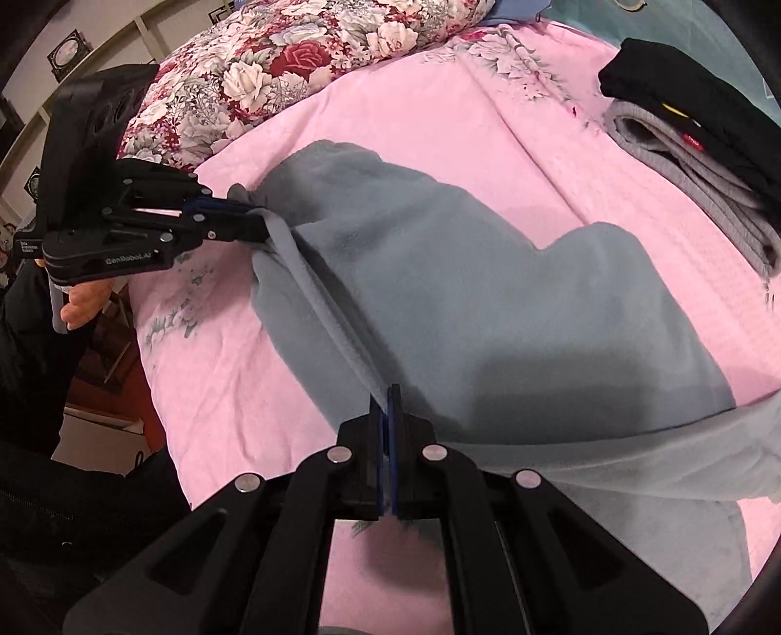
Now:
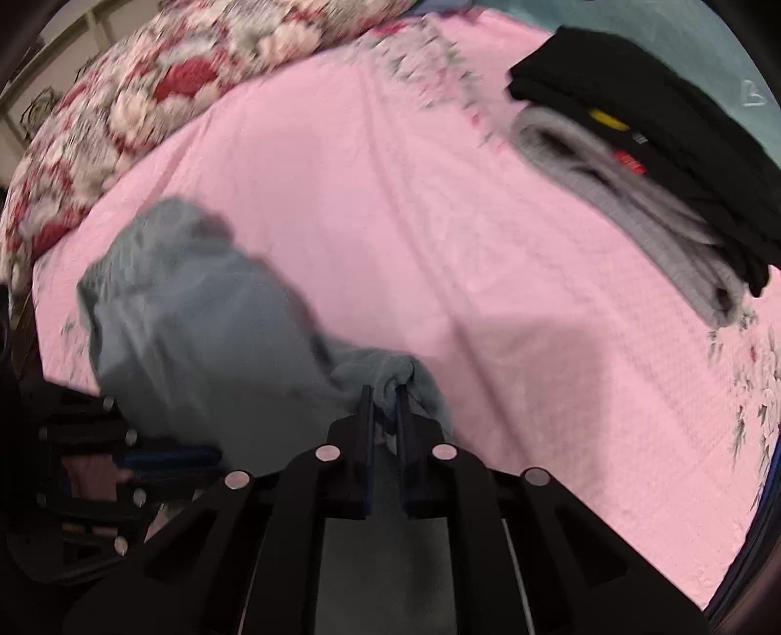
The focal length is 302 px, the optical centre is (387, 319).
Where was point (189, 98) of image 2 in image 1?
[305, 77]
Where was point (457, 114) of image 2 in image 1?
[558, 106]
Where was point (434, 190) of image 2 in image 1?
[560, 159]
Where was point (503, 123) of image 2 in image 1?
[594, 115]
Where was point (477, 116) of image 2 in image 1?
[574, 109]
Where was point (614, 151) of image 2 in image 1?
[680, 135]
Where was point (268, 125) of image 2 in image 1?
[395, 103]
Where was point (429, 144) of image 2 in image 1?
[545, 127]
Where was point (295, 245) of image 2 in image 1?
[461, 188]
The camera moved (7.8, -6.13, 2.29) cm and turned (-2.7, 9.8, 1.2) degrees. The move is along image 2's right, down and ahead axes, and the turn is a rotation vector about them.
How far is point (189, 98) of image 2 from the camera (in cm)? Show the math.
Match in image 1: (305, 77)
Lens distortion: too large to triangulate
Estimated depth ≈ 23.3 cm
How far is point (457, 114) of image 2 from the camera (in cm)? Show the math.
Match in image 1: (558, 106)
Lens distortion: too large to triangulate
Estimated depth ≈ 22.2 cm
